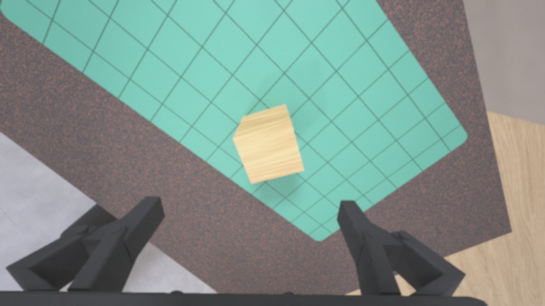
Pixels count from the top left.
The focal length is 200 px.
* **larger camera distance the spot at pixel 460,100 or the block @ 268,144:** spot at pixel 460,100
* **the spot at pixel 67,71 distance to camera (centimeters):** 23.9
* **the spot at pixel 428,128 range from camera (centimeters):** 27.3
* **farther item, the spot at pixel 118,45 vs the spot at pixel 117,151:** spot at pixel 117,151
* **the spot at pixel 418,172 or the spot at pixel 60,181 farther away:** spot at pixel 60,181
